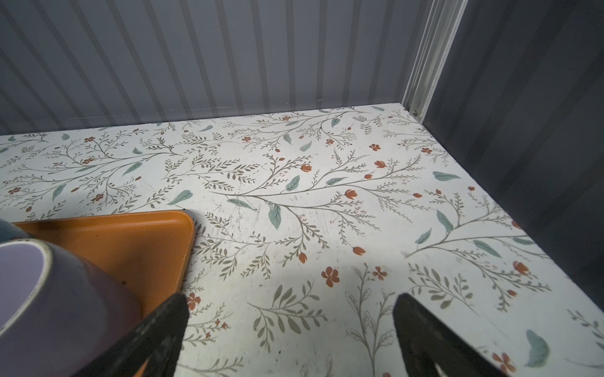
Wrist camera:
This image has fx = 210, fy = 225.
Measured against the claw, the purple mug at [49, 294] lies left.
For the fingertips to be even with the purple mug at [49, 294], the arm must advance 0.5 inches.
